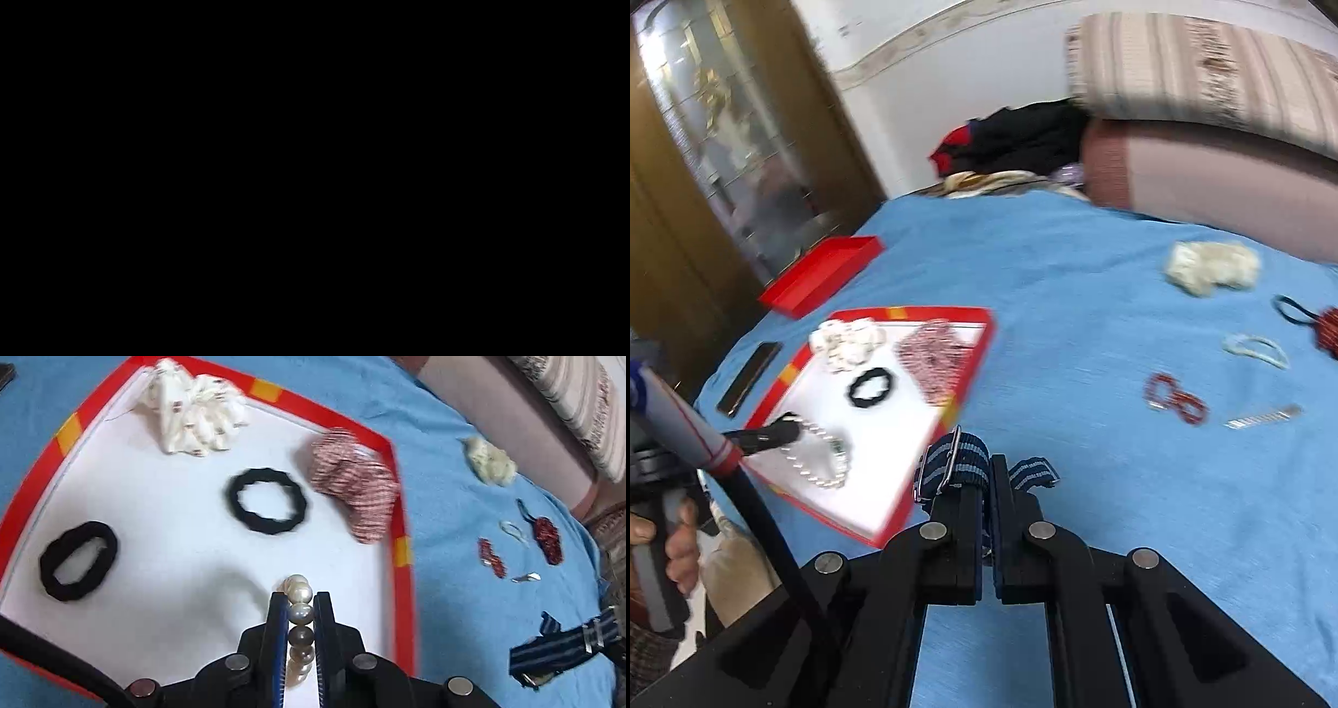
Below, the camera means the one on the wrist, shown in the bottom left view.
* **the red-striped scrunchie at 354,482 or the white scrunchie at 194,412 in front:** the white scrunchie
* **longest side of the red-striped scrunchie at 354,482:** 3.6 inches
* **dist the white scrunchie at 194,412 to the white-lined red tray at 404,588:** 7.8 inches
